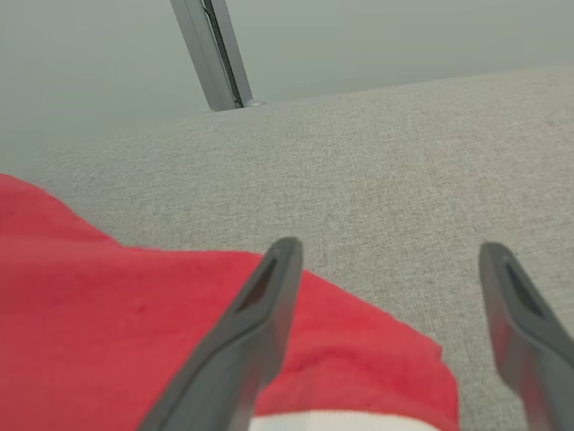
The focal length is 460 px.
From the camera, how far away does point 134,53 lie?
0.67m

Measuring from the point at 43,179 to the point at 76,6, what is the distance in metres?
0.39

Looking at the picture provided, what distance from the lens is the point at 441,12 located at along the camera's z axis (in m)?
0.60

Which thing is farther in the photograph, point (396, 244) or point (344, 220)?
point (344, 220)

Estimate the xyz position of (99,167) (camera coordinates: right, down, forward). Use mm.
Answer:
(-125, -32, 345)

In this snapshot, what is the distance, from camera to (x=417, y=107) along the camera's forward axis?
331mm

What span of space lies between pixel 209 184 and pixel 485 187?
16.2 cm

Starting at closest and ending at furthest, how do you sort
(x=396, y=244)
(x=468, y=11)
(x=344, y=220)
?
(x=396, y=244) < (x=344, y=220) < (x=468, y=11)

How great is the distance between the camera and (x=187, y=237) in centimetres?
24.9

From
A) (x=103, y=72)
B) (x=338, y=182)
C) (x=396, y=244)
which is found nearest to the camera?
(x=396, y=244)

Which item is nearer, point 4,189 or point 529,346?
point 529,346

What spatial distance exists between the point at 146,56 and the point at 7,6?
0.547ft

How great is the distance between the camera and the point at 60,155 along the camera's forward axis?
384 millimetres

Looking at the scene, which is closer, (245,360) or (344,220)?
(245,360)

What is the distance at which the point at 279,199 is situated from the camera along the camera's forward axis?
0.26m

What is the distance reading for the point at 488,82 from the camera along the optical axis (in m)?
0.35

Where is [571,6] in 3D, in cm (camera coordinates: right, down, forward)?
(39.1, -29.6, 56.3)

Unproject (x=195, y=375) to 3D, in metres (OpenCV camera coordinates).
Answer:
(-0.014, 0.025, 0.075)

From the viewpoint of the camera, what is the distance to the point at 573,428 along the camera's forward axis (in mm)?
57

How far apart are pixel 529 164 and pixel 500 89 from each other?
123 mm

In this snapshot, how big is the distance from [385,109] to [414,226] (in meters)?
0.15

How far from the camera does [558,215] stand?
0.20m

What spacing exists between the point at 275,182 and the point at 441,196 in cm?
9.8
